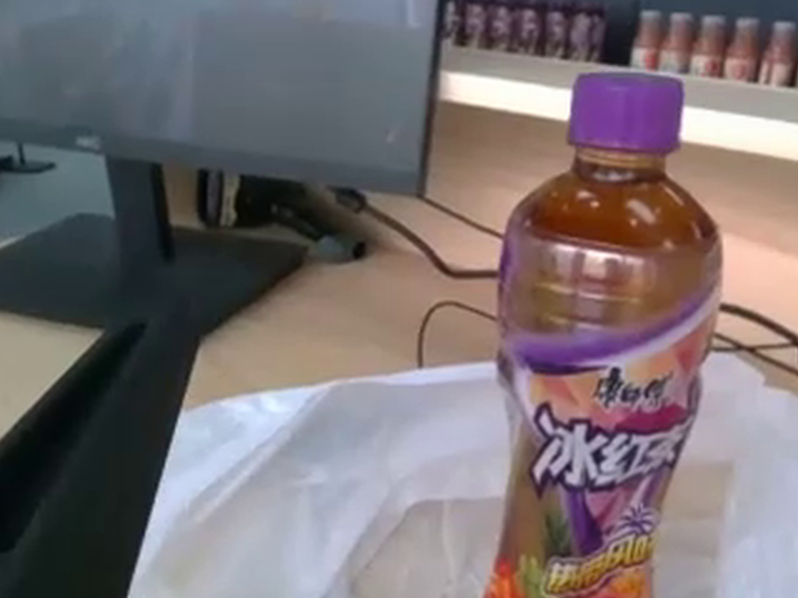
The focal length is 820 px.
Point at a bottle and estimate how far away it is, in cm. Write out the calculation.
Location: (611, 238)
Opposite edges: (506, 394), (695, 408)
Apparent size = √((695 - 506)² + (408 - 394)²) = 190 px
Real size ≈ 5.4 cm
Distance = focal length · real size / apparent size = 820 · 5.4 / 190 = 23.3 cm
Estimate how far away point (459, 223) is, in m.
0.66
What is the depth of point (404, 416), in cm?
33.6
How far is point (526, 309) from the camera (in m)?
0.22
